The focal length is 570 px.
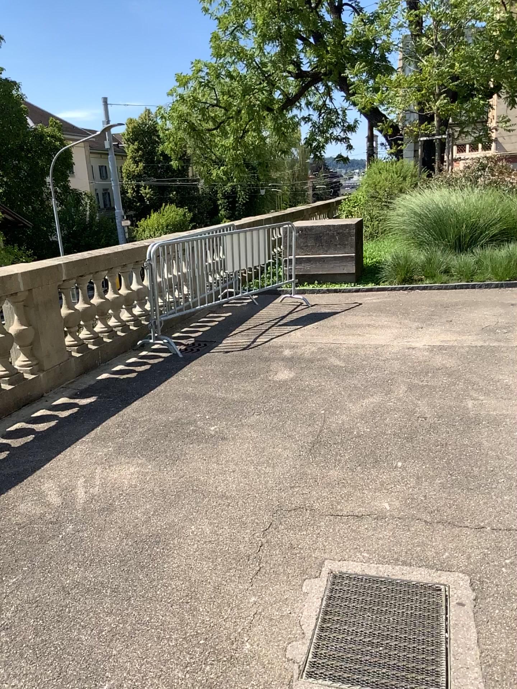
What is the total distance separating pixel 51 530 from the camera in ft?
9.26

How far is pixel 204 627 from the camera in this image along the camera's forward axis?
6.88ft

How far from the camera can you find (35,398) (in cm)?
483

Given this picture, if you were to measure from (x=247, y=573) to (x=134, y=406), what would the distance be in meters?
2.31

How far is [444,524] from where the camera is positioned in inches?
101

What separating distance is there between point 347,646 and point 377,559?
47cm

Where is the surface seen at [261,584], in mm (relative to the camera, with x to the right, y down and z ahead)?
(16, 992, 2299)

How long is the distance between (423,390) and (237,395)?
142cm

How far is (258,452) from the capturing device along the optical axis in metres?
3.50

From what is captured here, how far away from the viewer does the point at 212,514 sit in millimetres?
2840

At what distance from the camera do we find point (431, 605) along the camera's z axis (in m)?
2.09

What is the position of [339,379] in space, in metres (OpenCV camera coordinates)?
(0.67, 0.35, 4.69)

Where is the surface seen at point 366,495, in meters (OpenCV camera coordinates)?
(0.55, 0.79, 2.87)

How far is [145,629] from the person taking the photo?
6.92 ft

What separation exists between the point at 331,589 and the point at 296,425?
1678mm

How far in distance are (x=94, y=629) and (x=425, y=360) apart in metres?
3.57

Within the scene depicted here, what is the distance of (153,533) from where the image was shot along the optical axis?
2.72 m

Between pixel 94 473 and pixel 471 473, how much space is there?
2.12m

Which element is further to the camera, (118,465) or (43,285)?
(43,285)
